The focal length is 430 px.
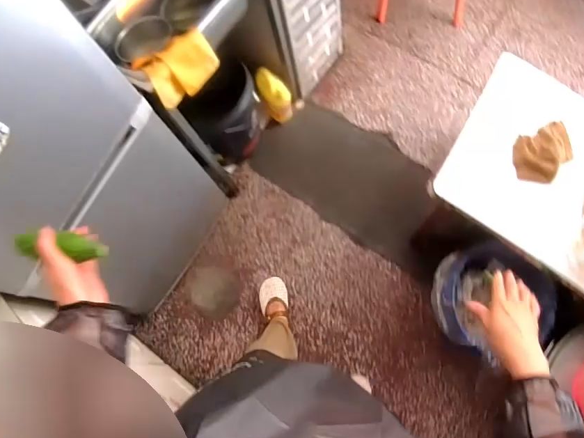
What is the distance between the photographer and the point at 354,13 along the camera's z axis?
72.19 inches

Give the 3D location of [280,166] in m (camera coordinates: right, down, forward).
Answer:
(-0.045, -0.202, 1.643)

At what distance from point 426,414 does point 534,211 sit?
0.763 metres

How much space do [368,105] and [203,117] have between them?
62.2 centimetres

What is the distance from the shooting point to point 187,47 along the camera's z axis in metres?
0.899

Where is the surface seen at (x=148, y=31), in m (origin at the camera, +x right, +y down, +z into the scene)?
(-0.396, -0.527, 1.067)

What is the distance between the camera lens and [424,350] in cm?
132.4

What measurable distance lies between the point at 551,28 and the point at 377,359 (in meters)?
1.680

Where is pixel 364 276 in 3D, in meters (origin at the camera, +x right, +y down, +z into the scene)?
(0.243, 0.189, 1.412)

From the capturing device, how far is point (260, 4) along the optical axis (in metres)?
1.106

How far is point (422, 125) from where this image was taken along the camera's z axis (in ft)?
5.025

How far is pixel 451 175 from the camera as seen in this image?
937mm

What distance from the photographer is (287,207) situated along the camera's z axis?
59.15 inches

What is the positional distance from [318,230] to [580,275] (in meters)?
0.883

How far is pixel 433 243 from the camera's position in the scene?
128.9cm

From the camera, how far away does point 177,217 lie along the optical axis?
155.3 centimetres
